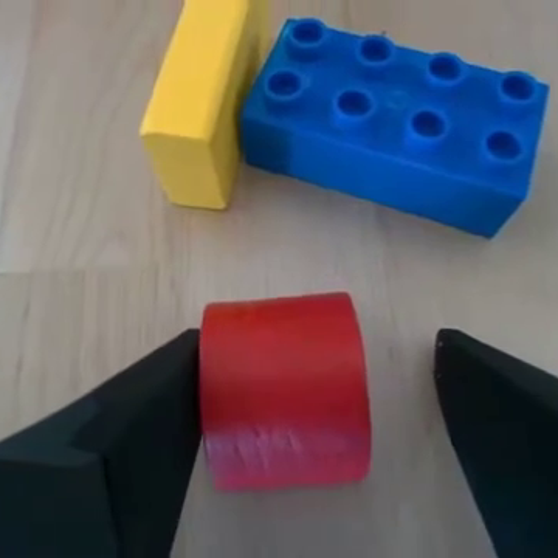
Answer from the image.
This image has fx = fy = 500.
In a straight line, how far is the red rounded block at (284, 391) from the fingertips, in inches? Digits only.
0.9
